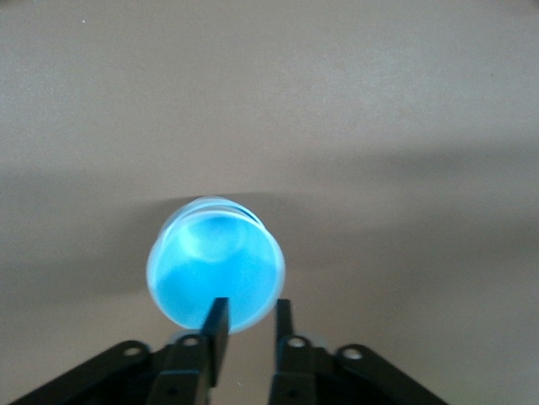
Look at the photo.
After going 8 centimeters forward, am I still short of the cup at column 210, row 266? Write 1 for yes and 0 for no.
1
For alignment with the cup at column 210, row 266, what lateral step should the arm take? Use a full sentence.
The side-to-side move that centers the gripper on the cup at column 210, row 266 is 41 millimeters left.
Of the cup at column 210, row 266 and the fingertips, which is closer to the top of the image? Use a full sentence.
The cup at column 210, row 266 is nearer the top of the image than the fingertips.
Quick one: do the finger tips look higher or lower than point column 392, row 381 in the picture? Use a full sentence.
The finger tips are higher in the picture.
